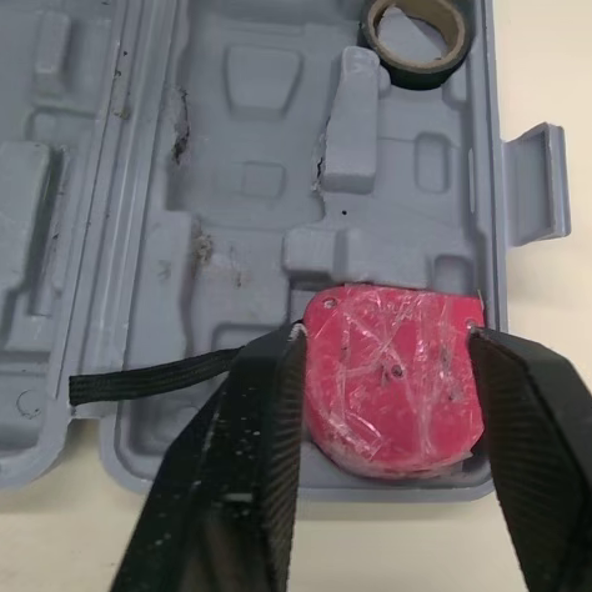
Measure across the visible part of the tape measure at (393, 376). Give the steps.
Physical size ≈ 5.7 cm
Edge pixels: (393, 287), (393, 478)
Size in the image = 478 - 287 = 191 px
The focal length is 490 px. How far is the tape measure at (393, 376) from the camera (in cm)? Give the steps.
Depth = focal length × physical size / size in the image = 490 × 5.7 / 191 = 14.6 cm
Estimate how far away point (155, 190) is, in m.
0.158
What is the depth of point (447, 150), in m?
0.181
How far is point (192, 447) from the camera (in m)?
0.067
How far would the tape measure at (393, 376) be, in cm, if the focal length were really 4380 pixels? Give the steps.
Depth = focal length × physical size / size in the image = 4380 × 5.7 / 191 = 130.7 cm
